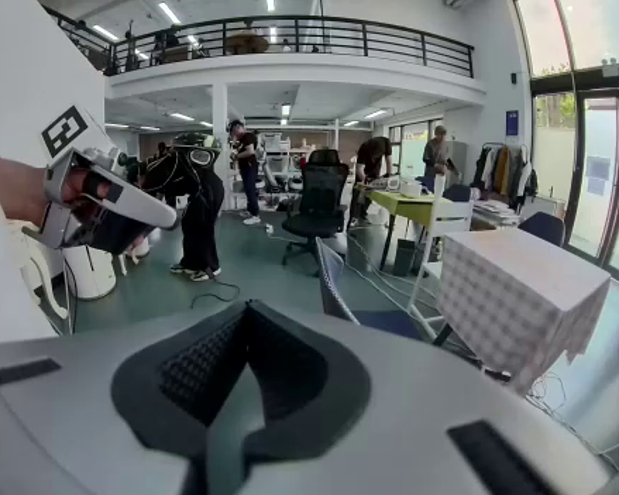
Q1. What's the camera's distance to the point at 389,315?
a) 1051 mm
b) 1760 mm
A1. a)

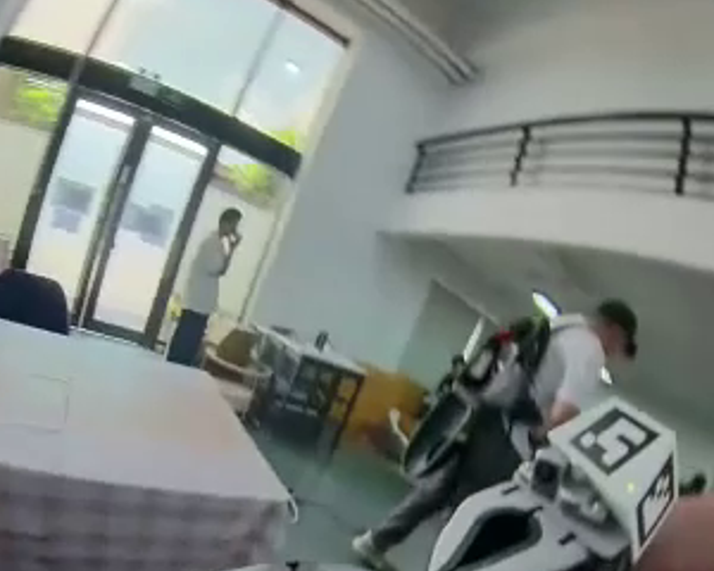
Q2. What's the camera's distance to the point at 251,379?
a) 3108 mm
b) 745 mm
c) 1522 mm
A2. a)

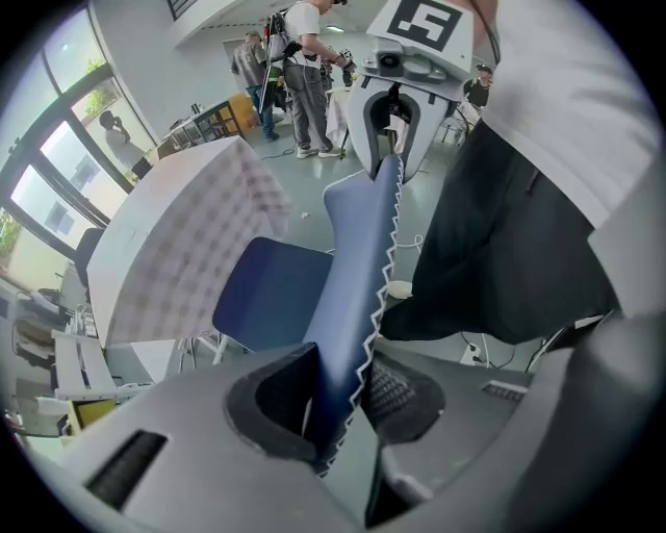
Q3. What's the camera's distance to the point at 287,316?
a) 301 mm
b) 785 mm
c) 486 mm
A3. c)

